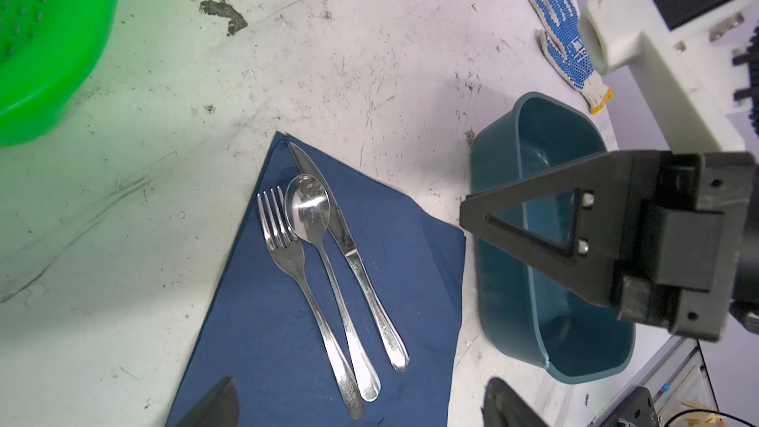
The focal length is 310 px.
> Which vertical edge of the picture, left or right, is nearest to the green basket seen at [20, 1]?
Left
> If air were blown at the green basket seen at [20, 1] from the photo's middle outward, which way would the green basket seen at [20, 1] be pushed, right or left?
Left
